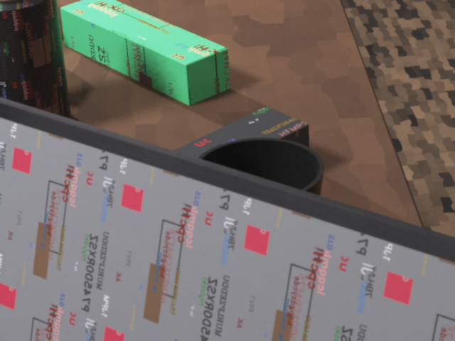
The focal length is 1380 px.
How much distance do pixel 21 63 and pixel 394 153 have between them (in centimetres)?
30.1

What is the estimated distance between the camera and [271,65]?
1.230 meters

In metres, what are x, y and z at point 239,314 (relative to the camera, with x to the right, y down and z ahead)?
(0.006, 0.069, 0.669)

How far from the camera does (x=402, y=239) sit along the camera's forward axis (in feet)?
2.009

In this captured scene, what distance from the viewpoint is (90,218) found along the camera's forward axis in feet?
2.354

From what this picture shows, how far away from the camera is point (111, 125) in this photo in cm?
114.5

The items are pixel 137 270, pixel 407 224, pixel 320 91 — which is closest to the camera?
pixel 407 224

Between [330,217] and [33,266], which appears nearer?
[330,217]

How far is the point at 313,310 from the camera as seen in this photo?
0.643m

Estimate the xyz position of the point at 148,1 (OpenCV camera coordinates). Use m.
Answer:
(-0.079, -0.168, 1.380)

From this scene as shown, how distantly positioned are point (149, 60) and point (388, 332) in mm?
609

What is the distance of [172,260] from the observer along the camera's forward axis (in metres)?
0.689

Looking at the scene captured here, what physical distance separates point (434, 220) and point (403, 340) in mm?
2038

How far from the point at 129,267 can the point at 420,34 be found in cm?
276.8

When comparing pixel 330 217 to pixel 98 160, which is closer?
pixel 330 217

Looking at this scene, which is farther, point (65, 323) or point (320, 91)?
point (320, 91)

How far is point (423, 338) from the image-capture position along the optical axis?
61.1 centimetres

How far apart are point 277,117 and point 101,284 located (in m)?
0.367

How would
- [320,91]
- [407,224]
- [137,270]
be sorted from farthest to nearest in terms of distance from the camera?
[320,91], [137,270], [407,224]

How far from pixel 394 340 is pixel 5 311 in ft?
0.795

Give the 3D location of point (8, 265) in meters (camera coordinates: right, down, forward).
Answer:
(-0.120, 0.052, 0.756)

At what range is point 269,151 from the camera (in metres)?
0.917

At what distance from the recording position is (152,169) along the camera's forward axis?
2.263 ft
